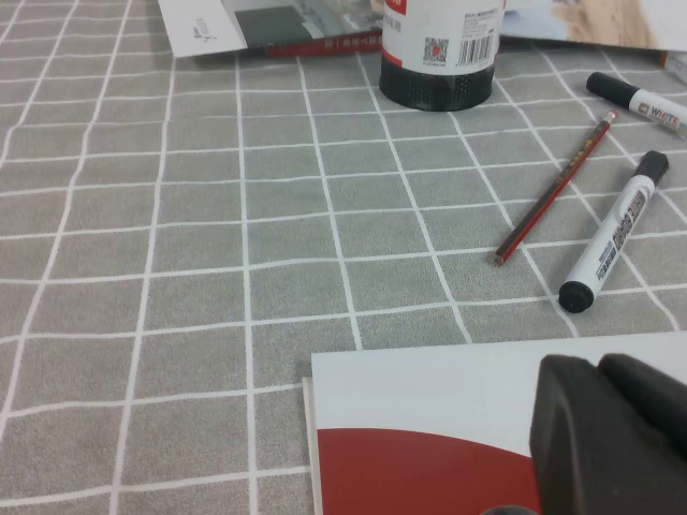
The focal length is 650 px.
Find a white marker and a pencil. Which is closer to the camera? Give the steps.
White marker: pixel (585, 281), depth ≈ 30.0 cm
Pencil: pixel (542, 204), depth ≈ 36.4 cm
Compare the depths: 30.0 < 36.4
Closer to the camera: white marker
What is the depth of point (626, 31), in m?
0.52
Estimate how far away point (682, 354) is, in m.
0.28
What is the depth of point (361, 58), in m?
0.52
